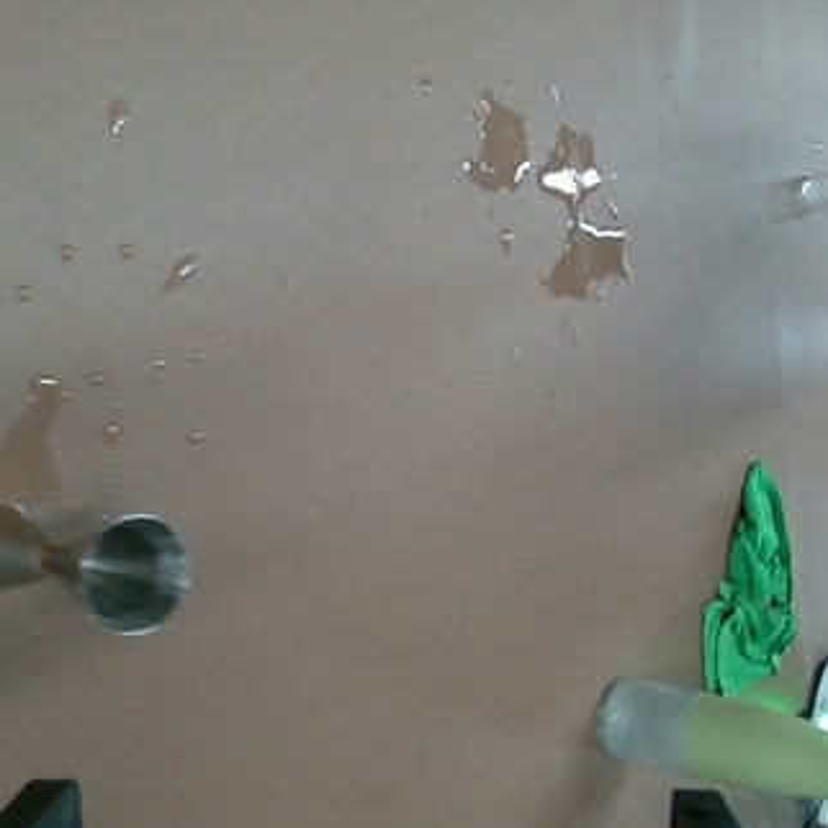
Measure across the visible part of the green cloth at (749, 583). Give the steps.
Real size ≈ 23.4 cm
Edges: (749, 471), (749, 685)
Size in pixels = 685 - 471 = 214 px
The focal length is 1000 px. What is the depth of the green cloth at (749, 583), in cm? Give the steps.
Depth = focal length · real size / size in pixels = 1000 · 23.4 / 214 = 109.3 cm
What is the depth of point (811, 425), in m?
1.229
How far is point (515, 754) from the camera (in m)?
0.793
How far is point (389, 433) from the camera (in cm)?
66.8
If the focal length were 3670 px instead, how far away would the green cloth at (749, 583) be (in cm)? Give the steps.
Depth = focal length · real size / size in pixels = 3670 · 23.4 / 214 = 401.3 cm
